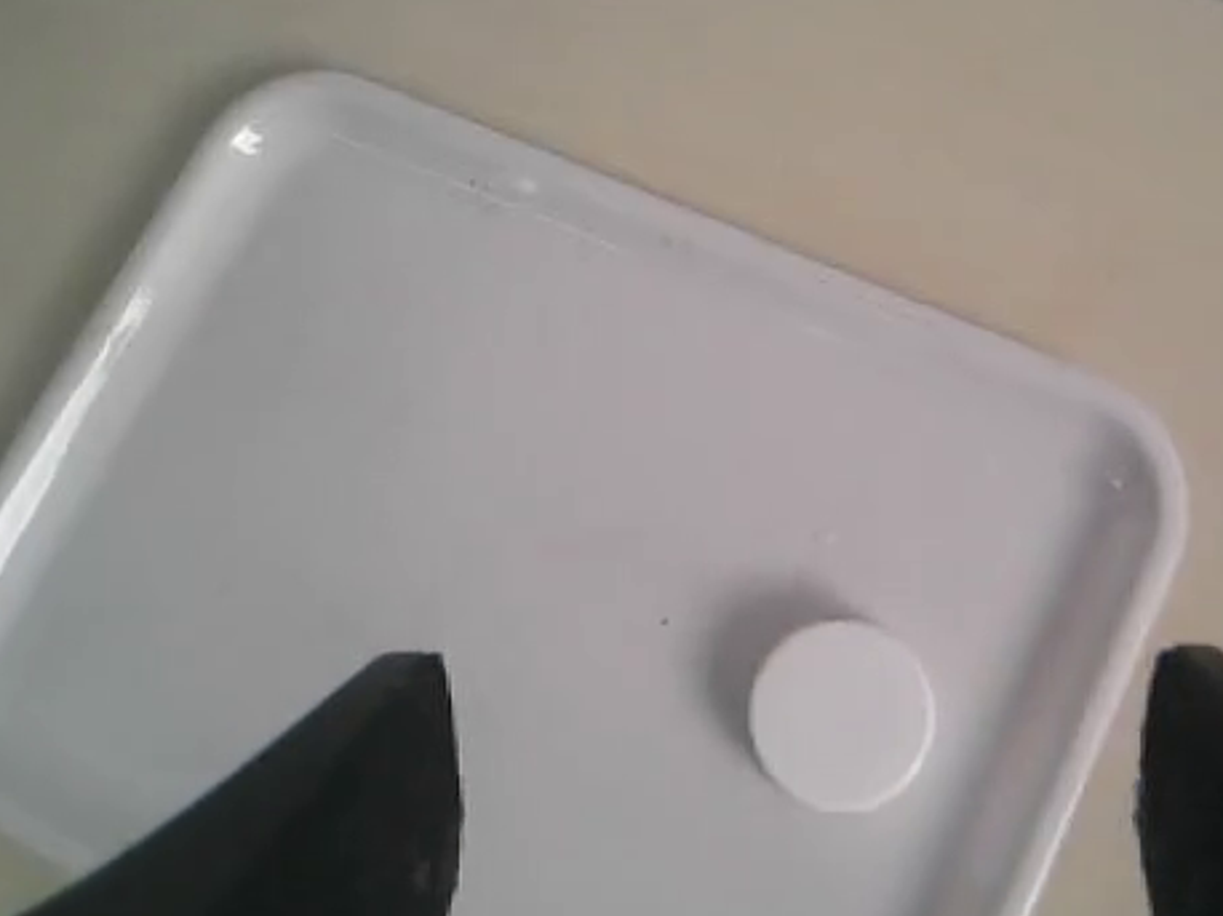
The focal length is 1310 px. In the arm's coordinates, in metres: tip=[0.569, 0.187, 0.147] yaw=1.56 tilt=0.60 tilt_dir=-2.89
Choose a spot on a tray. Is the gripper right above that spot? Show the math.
Tray: pixel (423, 385)
Going straight down, the gripper lands at: (912, 705)
Offset right in the image: about -0.120 m
Offset up in the image: about 0.074 m
Image right, in the arm's axes = (cos(yaw), sin(yaw)) = (cos(1.56), sin(1.56)) = (0.011, 1.000)
Image up, in the arm's axes = (-sin(yaw), cos(yaw)) = (-1.000, 0.011)
Move = offset right * image right + offset up * image up = -0.120 * (0.011, 1.000) + 0.074 * (-1.000, 0.011) = (-0.075, -0.119) m
Goal = tip + move = (0.569, 0.187) + (-0.075, -0.119) = (0.494, 0.068) m
Length of the move = sqrt((-0.075)^2 + (-0.119)^2) = 0.141 m
Lined up (within 0.02 m)? 0.141 >= 0.02, so no
